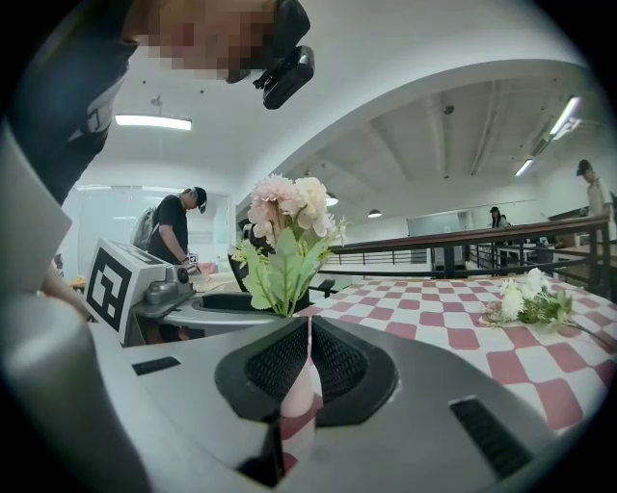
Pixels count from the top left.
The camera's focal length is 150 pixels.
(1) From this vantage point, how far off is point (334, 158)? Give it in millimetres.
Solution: 3855 mm
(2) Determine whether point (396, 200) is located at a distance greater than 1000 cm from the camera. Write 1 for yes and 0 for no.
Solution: 0
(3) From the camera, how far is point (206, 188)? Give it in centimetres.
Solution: 286.7 cm
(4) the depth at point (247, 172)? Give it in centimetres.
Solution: 299.5 cm
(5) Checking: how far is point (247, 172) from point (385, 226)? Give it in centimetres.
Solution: 628.2 cm
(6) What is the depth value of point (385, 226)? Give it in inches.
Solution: 259.5 in
